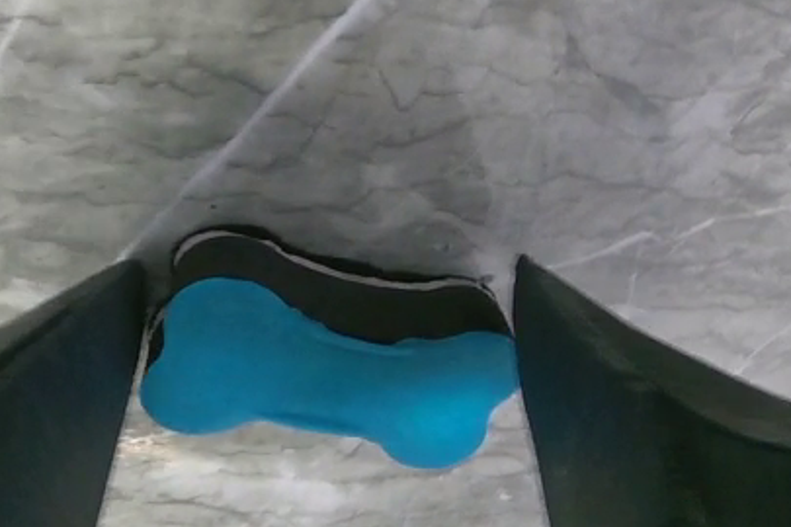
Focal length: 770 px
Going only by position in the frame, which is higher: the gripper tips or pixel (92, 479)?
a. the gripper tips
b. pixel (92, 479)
a
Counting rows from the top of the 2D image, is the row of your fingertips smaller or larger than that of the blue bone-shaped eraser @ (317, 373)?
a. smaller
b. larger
a
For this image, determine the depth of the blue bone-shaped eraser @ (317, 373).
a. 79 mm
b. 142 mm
b
